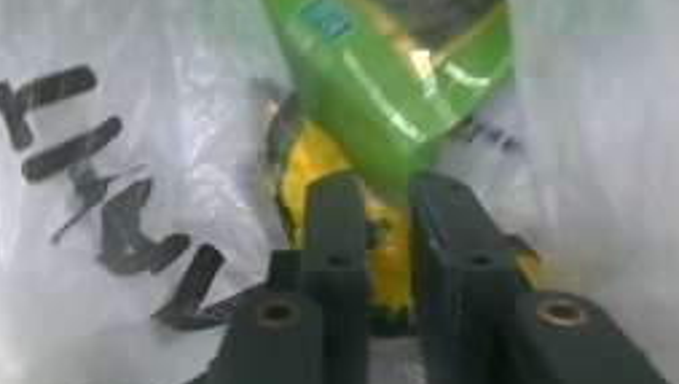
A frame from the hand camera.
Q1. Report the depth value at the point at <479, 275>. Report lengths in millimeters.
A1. Roughly 73mm from the viewpoint.

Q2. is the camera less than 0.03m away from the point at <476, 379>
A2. no

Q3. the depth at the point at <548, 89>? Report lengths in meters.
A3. 0.130m or so.

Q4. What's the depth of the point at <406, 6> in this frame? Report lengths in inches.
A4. Somewhere near 5.2in.

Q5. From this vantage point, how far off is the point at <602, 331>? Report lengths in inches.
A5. I'd say 2.6in.

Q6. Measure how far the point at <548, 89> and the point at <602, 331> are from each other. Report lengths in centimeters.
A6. ~7.7cm

